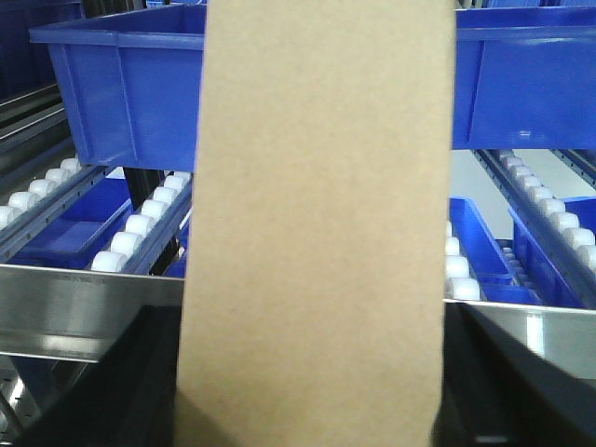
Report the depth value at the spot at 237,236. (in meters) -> 0.085
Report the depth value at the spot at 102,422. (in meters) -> 0.068
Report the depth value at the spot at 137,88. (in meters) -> 0.553
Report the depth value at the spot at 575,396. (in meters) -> 0.069
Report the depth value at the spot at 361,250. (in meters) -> 0.083
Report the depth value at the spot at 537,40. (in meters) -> 0.575
